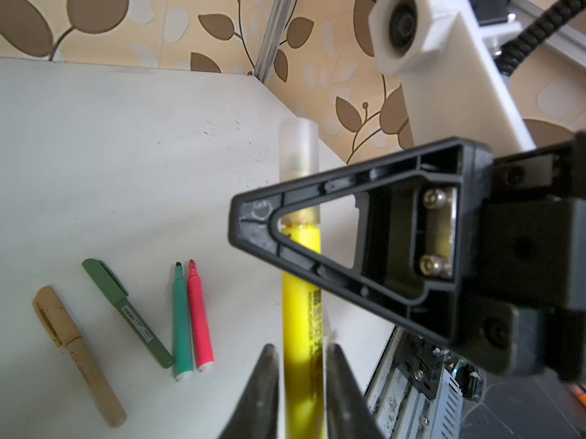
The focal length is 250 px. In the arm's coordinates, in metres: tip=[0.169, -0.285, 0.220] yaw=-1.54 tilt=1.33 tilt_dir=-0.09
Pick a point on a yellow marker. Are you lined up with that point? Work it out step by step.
Yellow marker: pixel (300, 311)
Going straight down, the gripper lands at: (303, 357)
Gap right in the image ≈ -0.010 m
Gap up in the image ≈ 0.007 m
Image right, in the arm's axes = (cos(yaw), sin(yaw)) = (cos(-1.54), sin(-1.54)) = (0.031, -1.000)
Image up, in the arm's axes = (-sin(yaw), cos(yaw)) = (1.000, 0.031)
Move = gap right * image right + gap up * image up = -0.010 * (0.031, -1.000) + 0.007 * (1.000, 0.031) = (0.007, 0.010) m
Target = tip + move = (0.169, -0.285) + (0.007, 0.010) = (0.176, -0.275) m
Length of the move = sqrt(0.007^2 + 0.010^2) = 0.012 m
Lined up (within 0.02 m)? 0.012 < 0.02, so yes
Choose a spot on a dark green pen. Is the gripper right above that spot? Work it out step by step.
Dark green pen: pixel (127, 311)
Going straight down, the gripper lands at: (303, 357)
Gap right in the image ≈ -0.099 m
Gap up in the image ≈ 0.085 m
Image right, in the arm's axes = (cos(yaw), sin(yaw)) = (cos(-1.54), sin(-1.54)) = (0.031, -1.000)
Image up, in the arm's axes = (-sin(yaw), cos(yaw)) = (1.000, 0.031)
Move = gap right * image right + gap up * image up = -0.099 * (0.031, -1.000) + 0.085 * (1.000, 0.031) = (0.082, 0.102) m
Target = tip + move = (0.169, -0.285) + (0.082, 0.102) = (0.251, -0.183) m
Length of the move = sqrt(0.082^2 + 0.102^2) = 0.131 m
Lined up (within 0.02 m)? 0.131 >= 0.02, so no
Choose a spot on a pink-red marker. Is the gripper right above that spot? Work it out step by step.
Pink-red marker: pixel (199, 322)
Going straight down, the gripper lands at: (303, 357)
Gap right in the image ≈ -0.031 m
Gap up in the image ≈ 0.089 m
Image right, in the arm's axes = (cos(yaw), sin(yaw)) = (cos(-1.54), sin(-1.54)) = (0.031, -1.000)
Image up, in the arm's axes = (-sin(yaw), cos(yaw)) = (1.000, 0.031)
Move = gap right * image right + gap up * image up = -0.031 * (0.031, -1.000) + 0.089 * (1.000, 0.031) = (0.088, 0.034) m
Target = tip + move = (0.169, -0.285) + (0.088, 0.034) = (0.257, -0.251) m
Length of the move = sqrt(0.088^2 + 0.034^2) = 0.094 m
Lined up (within 0.02 m)? 0.094 >= 0.02, so no
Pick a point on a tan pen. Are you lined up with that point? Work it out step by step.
Tan pen: pixel (77, 353)
Going straight down, the gripper lands at: (303, 357)
Gap right in the image ≈ -0.120 m
Gap up in the image ≈ 0.047 m
Image right, in the arm's axes = (cos(yaw), sin(yaw)) = (cos(-1.54), sin(-1.54)) = (0.031, -1.000)
Image up, in the arm's axes = (-sin(yaw), cos(yaw)) = (1.000, 0.031)
Move = gap right * image right + gap up * image up = -0.120 * (0.031, -1.000) + 0.047 * (1.000, 0.031) = (0.043, 0.121) m
Target = tip + move = (0.169, -0.285) + (0.043, 0.121) = (0.212, -0.164) m
Length of the move = sqrt(0.043^2 + 0.121^2) = 0.128 m
Lined up (within 0.02 m)? 0.128 >= 0.02, so no
